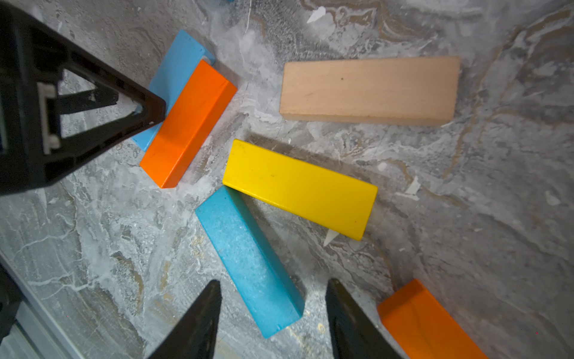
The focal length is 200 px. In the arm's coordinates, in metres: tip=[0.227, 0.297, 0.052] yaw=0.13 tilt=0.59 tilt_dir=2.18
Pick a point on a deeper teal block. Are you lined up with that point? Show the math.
Deeper teal block: pixel (248, 264)
Where the gripper would land: (295, 261)
Gap right in the picture ≈ -0.027 m
Gap up in the picture ≈ 0.001 m
Picture right, in the arm's axes = (cos(yaw), sin(yaw)) = (cos(0.13), sin(0.13)) = (0.992, 0.130)
Picture up, in the arm's axes = (-sin(yaw), cos(yaw)) = (-0.130, 0.992)
Move = gap right · picture right + gap up · picture up = -0.027 · (0.992, 0.130) + 0.001 · (-0.130, 0.992) = (-0.027, -0.003) m
Target = tip + move = (0.227, 0.297) + (-0.027, -0.003) = (0.200, 0.294) m
Distance to move = √((-0.027)² + (-0.003)²) = 0.027 m
Lined up (within 0.02 m)? 0.027 ≥ 0.02, so no
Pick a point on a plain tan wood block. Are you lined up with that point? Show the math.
Plain tan wood block: pixel (369, 90)
Where the gripper would land: (295, 261)
Gap right in the picture ≈ 0.046 m
Gap up in the picture ≈ 0.096 m
Picture right, in the arm's axes = (cos(yaw), sin(yaw)) = (cos(0.13), sin(0.13)) = (0.992, 0.130)
Picture up, in the arm's axes = (-sin(yaw), cos(yaw)) = (-0.130, 0.992)
Move = gap right · picture right + gap up · picture up = 0.046 · (0.992, 0.130) + 0.096 · (-0.130, 0.992) = (0.033, 0.101) m
Target = tip + move = (0.227, 0.297) + (0.033, 0.101) = (0.260, 0.398) m
Distance to move = √(0.033² + 0.101²) = 0.106 m
Lined up (within 0.02 m)? 0.106 ≥ 0.02, so no
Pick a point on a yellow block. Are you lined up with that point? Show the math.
Yellow block: pixel (298, 189)
Where the gripper would land: (295, 261)
Gap right in the picture ≈ 0.006 m
Gap up in the picture ≈ 0.046 m
Picture right, in the arm's axes = (cos(yaw), sin(yaw)) = (cos(0.13), sin(0.13)) = (0.992, 0.130)
Picture up, in the arm's axes = (-sin(yaw), cos(yaw)) = (-0.130, 0.992)
Move = gap right · picture right + gap up · picture up = 0.006 · (0.992, 0.130) + 0.046 · (-0.130, 0.992) = (0.000, 0.046) m
Target = tip + move = (0.227, 0.297) + (0.000, 0.046) = (0.227, 0.343) m
Distance to move = √(0.000² + 0.046²) = 0.046 m
Lined up (within 0.02 m)? 0.046 ≥ 0.02, so no
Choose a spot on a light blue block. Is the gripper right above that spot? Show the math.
Light blue block: pixel (174, 71)
Where the gripper would land: (295, 261)
Gap right in the picture ≈ -0.086 m
Gap up in the picture ≈ 0.125 m
Picture right, in the arm's axes = (cos(yaw), sin(yaw)) = (cos(0.13), sin(0.13)) = (0.992, 0.130)
Picture up, in the arm's axes = (-sin(yaw), cos(yaw)) = (-0.130, 0.992)
Move = gap right · picture right + gap up · picture up = -0.086 · (0.992, 0.130) + 0.125 · (-0.130, 0.992) = (-0.102, 0.113) m
Target = tip + move = (0.227, 0.297) + (-0.102, 0.113) = (0.125, 0.410) m
Distance to move = √((-0.102)² + 0.113²) = 0.152 m
Lined up (within 0.02 m)? 0.152 ≥ 0.02, so no
